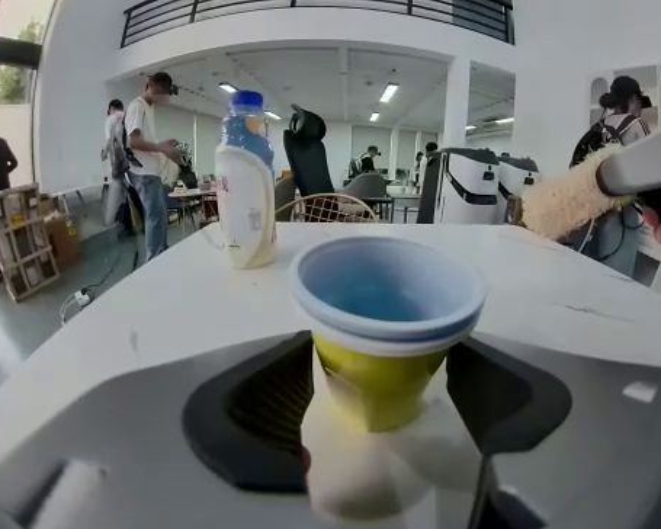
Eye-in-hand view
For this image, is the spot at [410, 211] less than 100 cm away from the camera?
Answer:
No.
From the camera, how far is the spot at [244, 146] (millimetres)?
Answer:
204 mm.
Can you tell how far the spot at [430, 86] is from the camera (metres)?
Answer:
2.994 m.
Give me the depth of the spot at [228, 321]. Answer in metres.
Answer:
0.178 m.
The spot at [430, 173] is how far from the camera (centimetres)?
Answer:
190.3 cm.
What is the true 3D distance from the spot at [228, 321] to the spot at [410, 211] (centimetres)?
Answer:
302.4 cm.
